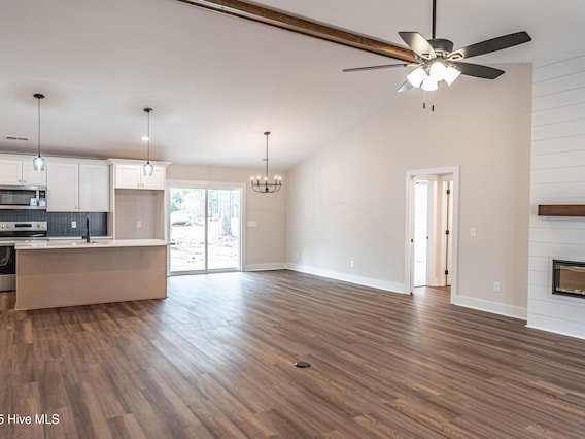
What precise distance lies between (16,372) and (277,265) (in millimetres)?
7242

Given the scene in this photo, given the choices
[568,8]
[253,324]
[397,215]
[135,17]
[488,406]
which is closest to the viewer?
[488,406]

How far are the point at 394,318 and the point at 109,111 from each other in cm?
517

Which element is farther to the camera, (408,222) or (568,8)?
(408,222)

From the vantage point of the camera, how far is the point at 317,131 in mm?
8160

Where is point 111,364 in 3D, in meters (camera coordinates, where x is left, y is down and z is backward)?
(1.64, 1.31, -3.77)

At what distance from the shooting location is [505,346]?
14.2 ft

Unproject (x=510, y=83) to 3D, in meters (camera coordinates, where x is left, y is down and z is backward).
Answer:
(-2.98, -1.85, -5.65)

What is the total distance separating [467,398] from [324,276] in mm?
6056

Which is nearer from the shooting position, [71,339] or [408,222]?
[71,339]

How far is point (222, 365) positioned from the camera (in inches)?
149

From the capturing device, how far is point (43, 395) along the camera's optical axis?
3.13 meters

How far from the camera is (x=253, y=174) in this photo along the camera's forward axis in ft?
33.5

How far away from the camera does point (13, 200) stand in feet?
24.3

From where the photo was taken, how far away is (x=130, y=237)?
28.9 feet

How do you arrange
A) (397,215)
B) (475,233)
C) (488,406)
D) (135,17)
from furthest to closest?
(397,215) → (475,233) → (135,17) → (488,406)

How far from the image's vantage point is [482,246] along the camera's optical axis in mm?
6015

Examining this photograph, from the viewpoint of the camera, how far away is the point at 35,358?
3937mm

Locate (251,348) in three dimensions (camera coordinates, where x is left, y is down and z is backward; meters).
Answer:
(0.41, 1.32, -4.23)

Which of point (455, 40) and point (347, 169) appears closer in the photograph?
point (455, 40)

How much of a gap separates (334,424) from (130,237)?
7196mm

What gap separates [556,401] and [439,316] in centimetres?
254

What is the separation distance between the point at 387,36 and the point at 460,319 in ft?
12.0
